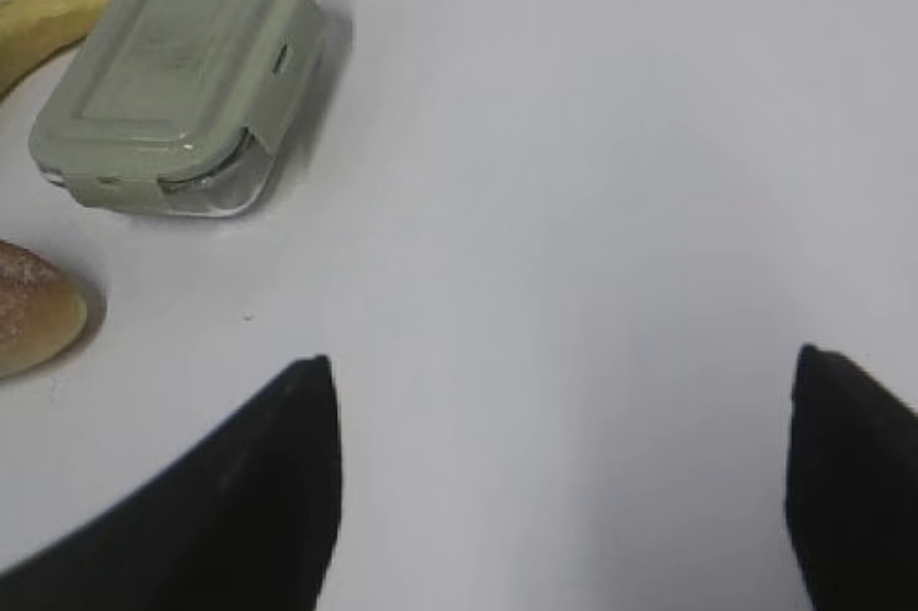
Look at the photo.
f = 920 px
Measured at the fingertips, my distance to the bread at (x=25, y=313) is 33.3 centimetres.
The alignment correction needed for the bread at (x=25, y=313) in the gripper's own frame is 21.1 centimetres to the left and 11.3 centimetres down.
